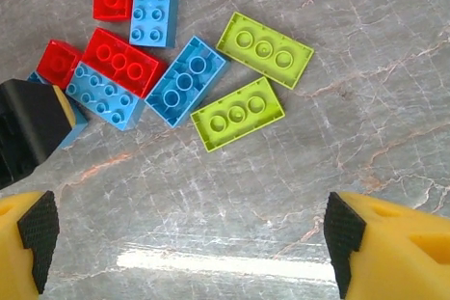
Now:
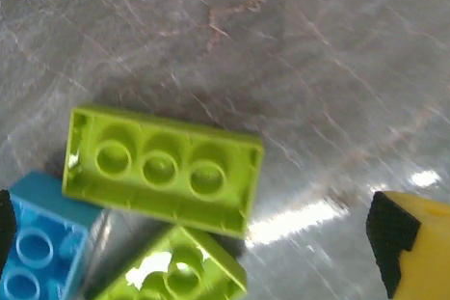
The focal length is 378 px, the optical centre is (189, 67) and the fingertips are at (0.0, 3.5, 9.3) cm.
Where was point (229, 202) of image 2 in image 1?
[290, 76]
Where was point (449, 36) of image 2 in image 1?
[418, 30]
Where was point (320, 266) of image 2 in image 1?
[322, 126]
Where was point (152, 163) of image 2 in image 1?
[260, 48]
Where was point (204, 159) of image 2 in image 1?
[285, 51]
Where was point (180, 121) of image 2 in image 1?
[279, 33]
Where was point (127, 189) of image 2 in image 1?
[245, 56]
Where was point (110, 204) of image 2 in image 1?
[236, 59]
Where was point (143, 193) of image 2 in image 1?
[251, 59]
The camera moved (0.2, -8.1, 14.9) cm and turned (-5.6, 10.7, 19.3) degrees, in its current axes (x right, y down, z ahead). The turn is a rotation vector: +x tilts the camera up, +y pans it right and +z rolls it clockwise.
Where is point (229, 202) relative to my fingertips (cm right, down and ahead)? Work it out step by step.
In image 1: (290, 76)
Lens distortion: small
With the camera's turn undone = (290, 76) rotated by (5.6, -10.7, -19.3) degrees = (210, 18)
Disparity in y = 18 - 202 = -184 px
Pixels from centre = 18 - 67 = -49 px
Depth = (focal length * move down - pixels from centre * move ahead) / disparity = (378 * (-8.1) - (-49) * 14.9) / (-184) = (-3061.8 - (-730.1)) / (-184) = -2331.7 / (-184) = 12.7 cm
Right of the camera = (x - centre x) * depth / focal length = (229 - 189) * 12.7 / 378 = 1.3 cm
Down from the camera = (y - centre y) * depth / focal length = (202 - 67) * 12.7 / 378 = 4.5 cm
Offset = (right, down, depth) - fingertips = (1.3, 4.5, 12.7) - (0.0, 3.5, 9.3) = (1.3, 1.0, 3.4) cm
Is that point where the fingertips would close? no
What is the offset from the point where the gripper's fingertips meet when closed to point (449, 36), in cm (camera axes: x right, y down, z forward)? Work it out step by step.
In image 1: (418, 30)
Lens distortion: small
With the camera's turn undone = (418, 30) rotated by (5.6, -10.7, -19.3) degrees = (307, -61)
Disparity in x = 307 - 449 = -142 px
Pixels from centre = 307 - 189 = 118 px
Depth = (focal length * move right - pixels from centre * move ahead) / disparity = (378 * 0.2 - 118 * 14.9) / (-142) = (75.6 - 1758.2) / (-142) = -1682.6 / (-142) = 11.8 cm
Right of the camera = (x - centre x) * depth / focal length = (449 - 189) * 11.8 / 378 = 8.1 cm
Down from the camera = (y - centre y) * depth / focal length = (36 - 67) * 11.8 / 378 = -1.0 cm
Offset = (right, down, depth) - fingertips = (8.1, -1.0, 11.8) - (0.0, 3.5, 9.3) = (8.1, -4.5, 2.5) cm
Is that point where the fingertips would close? no
